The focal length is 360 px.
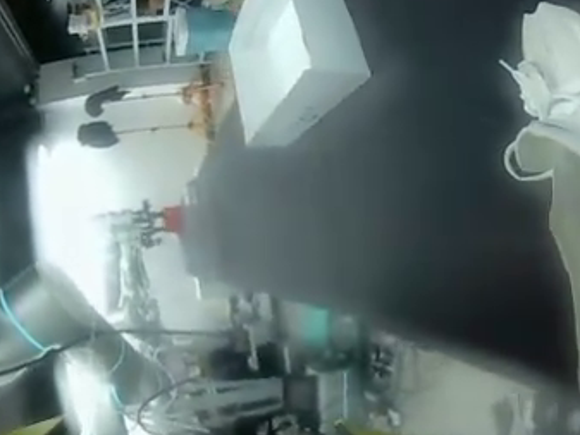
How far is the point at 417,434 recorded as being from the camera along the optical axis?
1.48 metres

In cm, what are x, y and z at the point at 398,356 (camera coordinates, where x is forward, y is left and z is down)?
(166.7, -56.8, 65.6)

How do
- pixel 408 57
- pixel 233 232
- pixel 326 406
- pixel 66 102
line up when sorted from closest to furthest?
1. pixel 408 57
2. pixel 233 232
3. pixel 326 406
4. pixel 66 102

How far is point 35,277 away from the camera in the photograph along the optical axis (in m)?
0.36

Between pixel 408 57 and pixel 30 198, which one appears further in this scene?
pixel 30 198

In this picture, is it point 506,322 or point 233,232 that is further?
point 233,232

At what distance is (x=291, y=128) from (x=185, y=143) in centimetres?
432.6

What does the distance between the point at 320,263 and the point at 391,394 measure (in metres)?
1.33

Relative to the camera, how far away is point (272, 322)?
3.40 meters

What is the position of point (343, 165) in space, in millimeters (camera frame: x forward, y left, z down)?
(640, -96, -93)

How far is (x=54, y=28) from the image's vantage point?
392.2 cm

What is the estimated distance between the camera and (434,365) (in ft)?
4.69

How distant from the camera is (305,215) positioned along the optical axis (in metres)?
0.82

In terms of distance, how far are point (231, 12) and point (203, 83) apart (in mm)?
1670

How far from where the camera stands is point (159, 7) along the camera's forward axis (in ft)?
11.61

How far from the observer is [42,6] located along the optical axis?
3487 mm

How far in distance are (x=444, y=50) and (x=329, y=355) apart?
2.01 metres

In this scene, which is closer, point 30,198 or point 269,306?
point 269,306

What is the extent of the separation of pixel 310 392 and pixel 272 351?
63.5 centimetres

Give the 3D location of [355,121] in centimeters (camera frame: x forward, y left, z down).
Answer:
(58.1, -11.1, -16.0)

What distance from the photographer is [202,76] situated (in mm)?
4935

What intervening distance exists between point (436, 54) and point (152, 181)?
4.54 metres

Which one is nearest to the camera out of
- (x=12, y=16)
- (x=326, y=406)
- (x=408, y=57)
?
(x=408, y=57)
